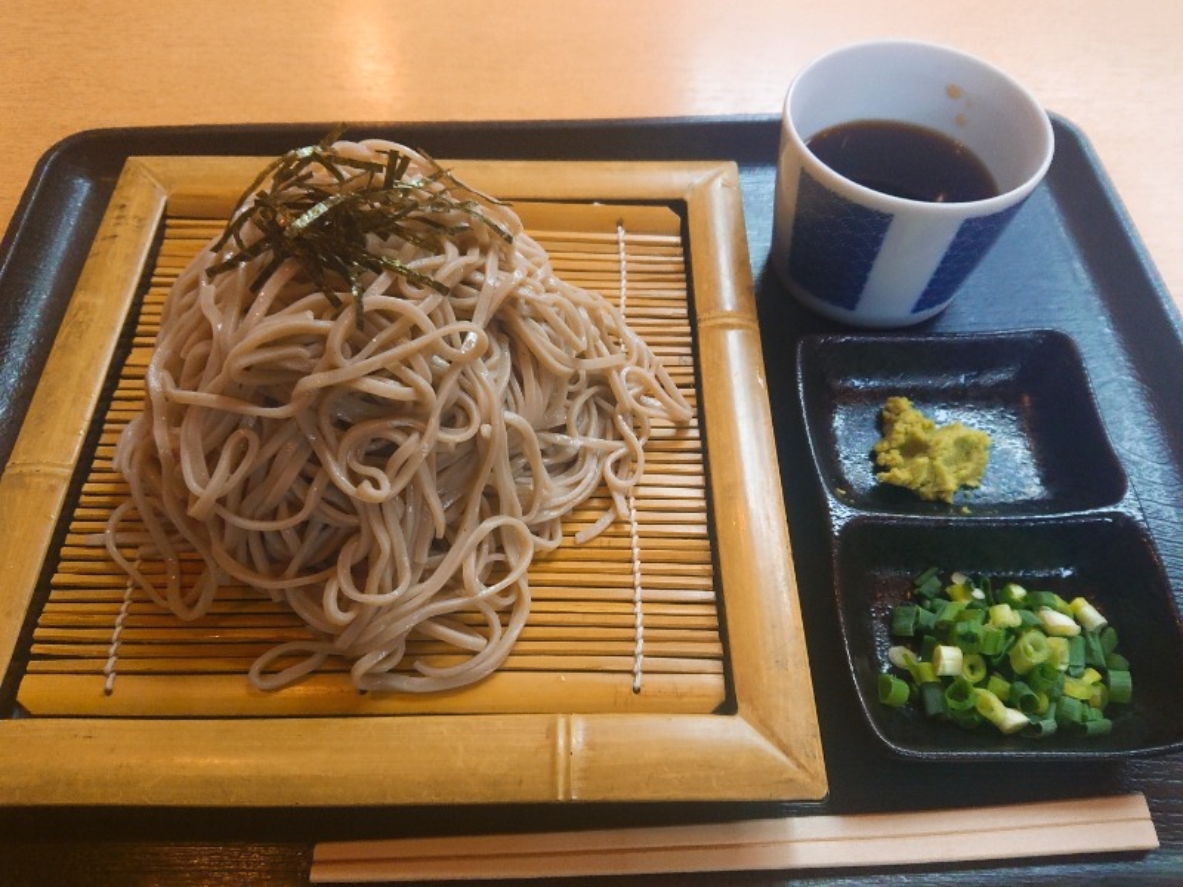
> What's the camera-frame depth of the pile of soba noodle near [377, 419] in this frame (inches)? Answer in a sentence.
I'd say 9.9 inches.
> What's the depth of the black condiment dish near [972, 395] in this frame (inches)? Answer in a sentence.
I'd say 12.6 inches.
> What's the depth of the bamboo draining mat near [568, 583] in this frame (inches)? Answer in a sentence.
I'd say 10.8 inches.
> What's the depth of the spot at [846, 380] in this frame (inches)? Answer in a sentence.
I'd say 12.5 inches.
